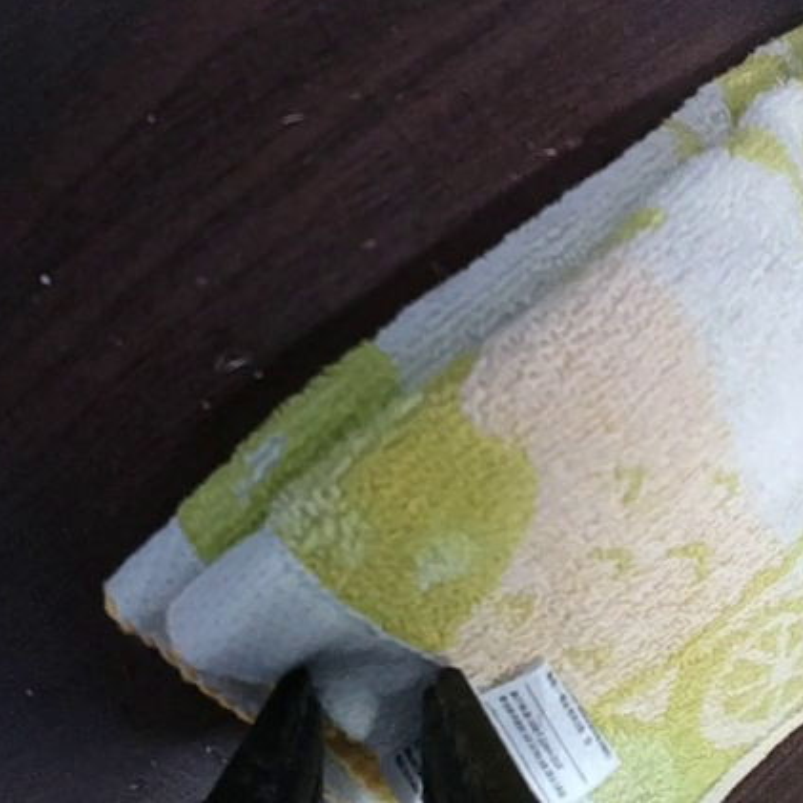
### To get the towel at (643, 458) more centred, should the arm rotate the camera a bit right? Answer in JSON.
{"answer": "yes"}

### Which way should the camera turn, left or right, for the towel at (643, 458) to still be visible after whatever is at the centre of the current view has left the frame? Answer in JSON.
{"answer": "right"}

